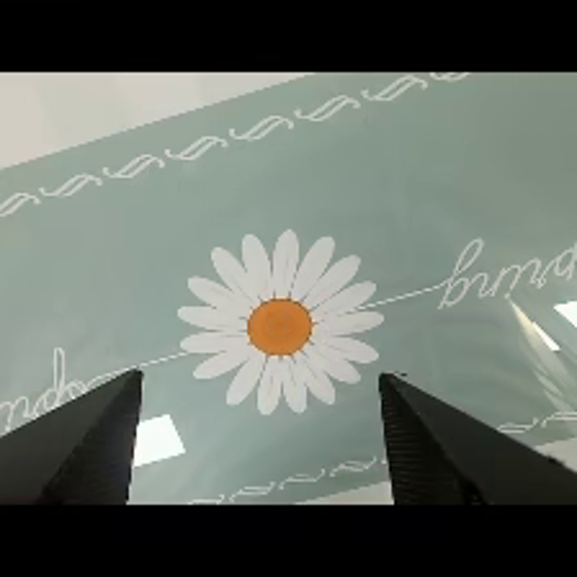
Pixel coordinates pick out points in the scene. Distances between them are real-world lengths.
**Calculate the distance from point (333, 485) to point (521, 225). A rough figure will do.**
Approx. 203 mm.

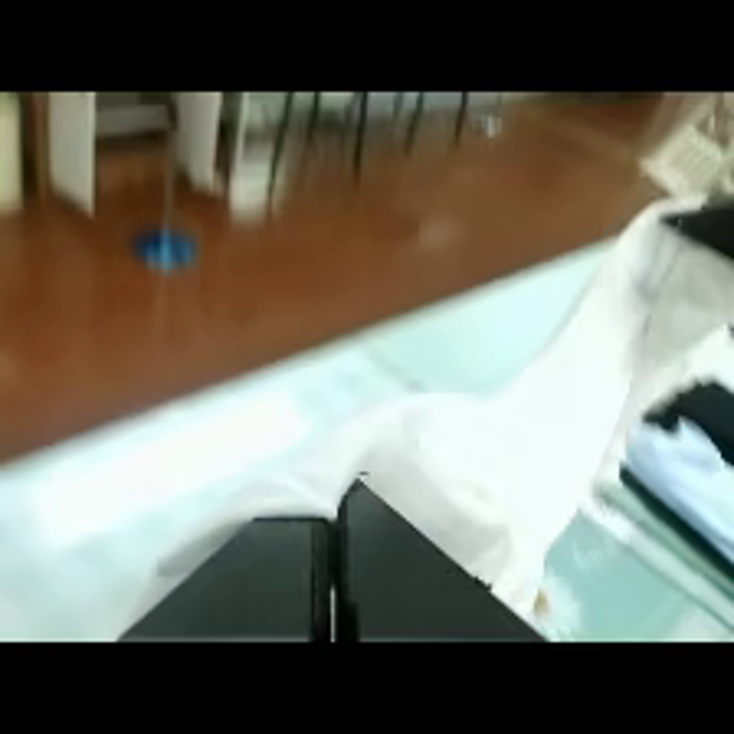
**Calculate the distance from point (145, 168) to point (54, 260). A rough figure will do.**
Approx. 883 mm.

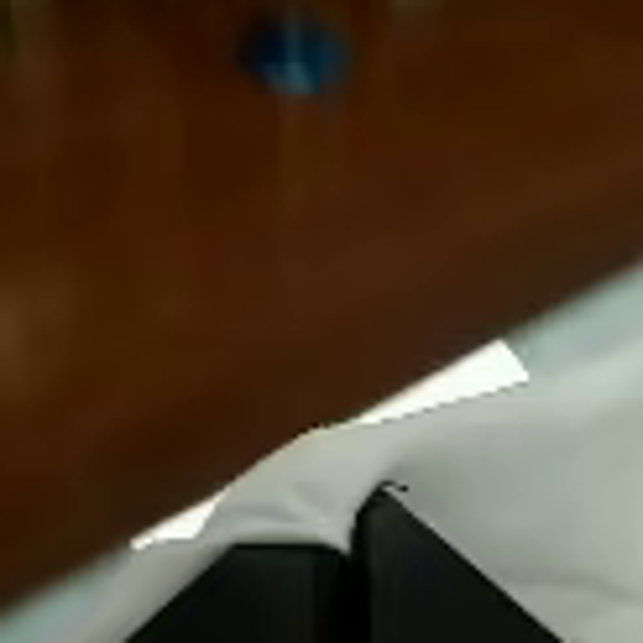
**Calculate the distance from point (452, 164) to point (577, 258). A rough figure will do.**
Approx. 428 mm.

